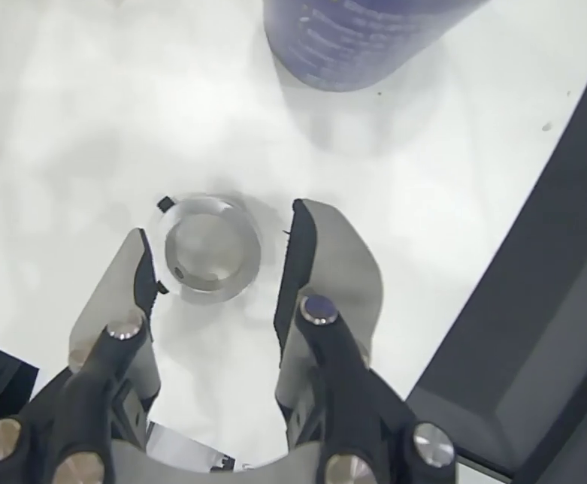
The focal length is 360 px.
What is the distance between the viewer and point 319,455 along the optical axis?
6.3 cm

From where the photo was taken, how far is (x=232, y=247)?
0.535ft

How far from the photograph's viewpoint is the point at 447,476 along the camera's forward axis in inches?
2.69

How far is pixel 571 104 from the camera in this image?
0.528 ft

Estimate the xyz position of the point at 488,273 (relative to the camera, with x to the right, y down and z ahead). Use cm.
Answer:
(40.1, 6.5, 80.4)

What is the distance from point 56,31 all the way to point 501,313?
0.895m

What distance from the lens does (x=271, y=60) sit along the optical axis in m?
0.151

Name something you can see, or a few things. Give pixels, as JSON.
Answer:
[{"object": "small silvery metal ring", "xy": [213, 258]}]

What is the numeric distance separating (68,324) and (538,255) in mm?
884

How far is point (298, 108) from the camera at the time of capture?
0.156 meters

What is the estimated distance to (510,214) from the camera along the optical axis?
0.171 metres

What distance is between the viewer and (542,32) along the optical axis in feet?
0.504

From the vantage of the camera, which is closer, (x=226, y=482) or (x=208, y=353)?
(x=226, y=482)

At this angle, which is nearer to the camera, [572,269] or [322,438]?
[322,438]

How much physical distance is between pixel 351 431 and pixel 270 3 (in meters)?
0.118

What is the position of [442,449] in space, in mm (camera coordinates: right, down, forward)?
(28, 39, 72)

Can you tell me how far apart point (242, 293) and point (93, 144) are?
10.1cm

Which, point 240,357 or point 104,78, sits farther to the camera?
point 240,357
